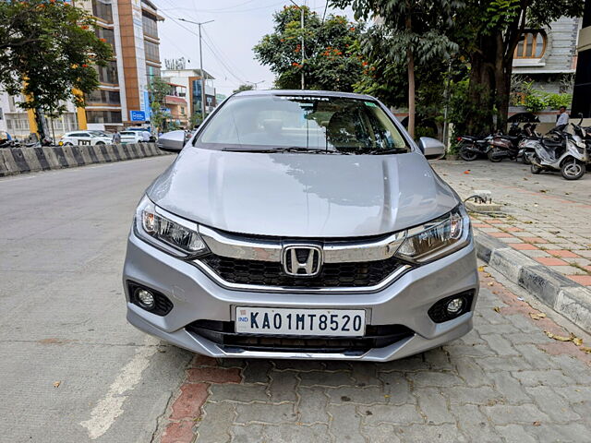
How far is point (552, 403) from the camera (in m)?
2.061
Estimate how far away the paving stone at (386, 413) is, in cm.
196.3
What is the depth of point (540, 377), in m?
2.277
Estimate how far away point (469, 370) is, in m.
2.322
